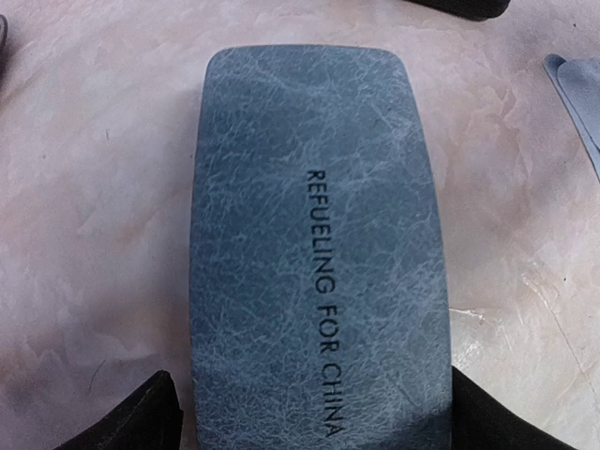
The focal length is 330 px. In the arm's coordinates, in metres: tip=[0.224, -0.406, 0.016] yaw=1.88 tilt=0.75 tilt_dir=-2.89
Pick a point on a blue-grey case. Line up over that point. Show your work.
Blue-grey case: pixel (320, 302)
Where the gripper would land: (305, 389)
Gap right in the image ≈ 0.003 m
Gap up in the image ≈ 0.026 m
Image right, in the arm's axes = (cos(yaw), sin(yaw)) = (cos(1.88), sin(1.88)) = (-0.304, 0.953)
Image up, in the arm's axes = (-sin(yaw), cos(yaw)) = (-0.953, -0.304)
Move = gap right × image right + gap up × image up = 0.003 × (-0.304, 0.953) + 0.026 × (-0.953, -0.304) = (-0.026, -0.005) m
New position = tip + move = (0.224, -0.406) + (-0.026, -0.005) = (0.198, -0.411) m
Distance to move = √((-0.026)² + (-0.005)²) = 0.026 m
Lined up before the move (within 0.02 m)? 0.026 ≥ 0.02, so no
